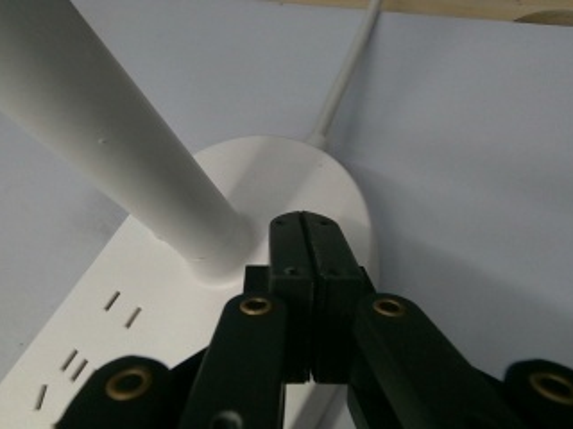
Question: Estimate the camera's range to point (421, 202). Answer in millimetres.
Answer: 153 mm

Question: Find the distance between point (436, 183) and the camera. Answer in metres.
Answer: 0.156 m

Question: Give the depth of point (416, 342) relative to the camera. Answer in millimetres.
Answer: 61 mm

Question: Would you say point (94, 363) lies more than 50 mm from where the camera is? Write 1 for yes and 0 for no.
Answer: 1

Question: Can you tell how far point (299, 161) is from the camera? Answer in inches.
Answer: 5.6 in

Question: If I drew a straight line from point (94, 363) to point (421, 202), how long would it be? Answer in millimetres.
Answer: 132 mm

